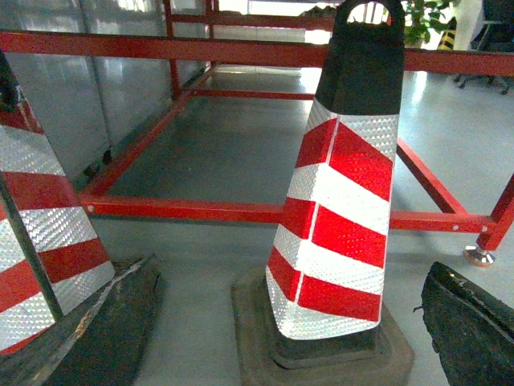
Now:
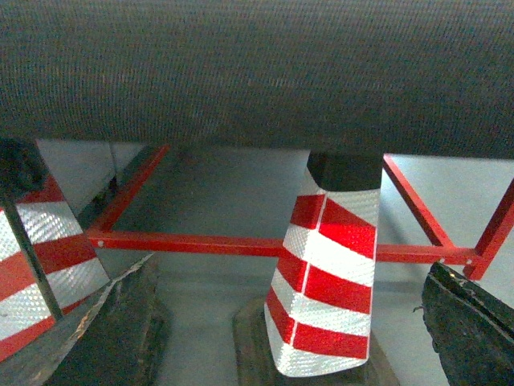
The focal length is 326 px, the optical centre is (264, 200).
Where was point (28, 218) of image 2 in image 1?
[27, 218]
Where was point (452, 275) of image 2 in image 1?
on the gripper
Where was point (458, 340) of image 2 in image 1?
on the gripper
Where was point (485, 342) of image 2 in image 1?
on the gripper
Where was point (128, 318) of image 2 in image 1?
on the gripper
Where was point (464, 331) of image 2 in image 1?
on the gripper
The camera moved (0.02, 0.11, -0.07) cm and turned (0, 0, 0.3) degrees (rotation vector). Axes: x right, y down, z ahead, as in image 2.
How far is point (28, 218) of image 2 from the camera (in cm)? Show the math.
Match in image 1: (27, 218)
Lens distortion: small
With the camera's turn undone = (27, 218) rotated by (0, 0, -0.3) degrees = (27, 219)
Disparity in x = 27 - 28 = -1 px, too small to triangulate
Estimated depth ≈ 53.3 cm
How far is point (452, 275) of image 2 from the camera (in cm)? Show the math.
Match in image 1: it moves with the camera, so can't triangulate
Estimated depth ≈ 8.8 cm
